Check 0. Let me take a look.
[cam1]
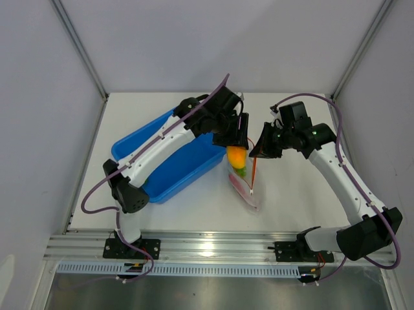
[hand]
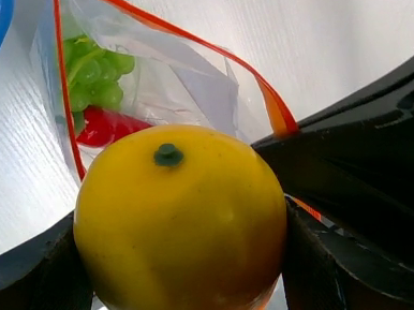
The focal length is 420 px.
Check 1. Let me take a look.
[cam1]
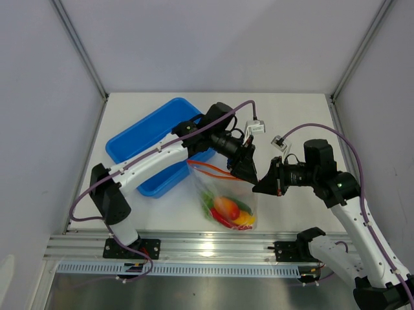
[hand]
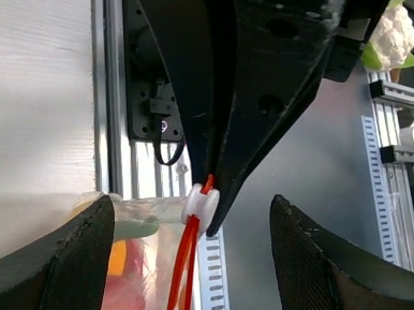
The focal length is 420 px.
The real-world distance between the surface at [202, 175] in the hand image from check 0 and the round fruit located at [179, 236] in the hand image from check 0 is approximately 1.6 centimetres.
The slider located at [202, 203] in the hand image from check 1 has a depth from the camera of 15.7 centimetres.
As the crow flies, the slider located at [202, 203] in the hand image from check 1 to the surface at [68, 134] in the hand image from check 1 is 29.2 centimetres.
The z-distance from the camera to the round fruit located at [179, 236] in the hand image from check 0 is 9.9 centimetres.
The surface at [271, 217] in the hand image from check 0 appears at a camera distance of 11.3 centimetres.
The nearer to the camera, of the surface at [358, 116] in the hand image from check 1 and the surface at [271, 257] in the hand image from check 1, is the surface at [271, 257] in the hand image from check 1.
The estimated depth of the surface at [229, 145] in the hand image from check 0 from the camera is 11.6 centimetres.
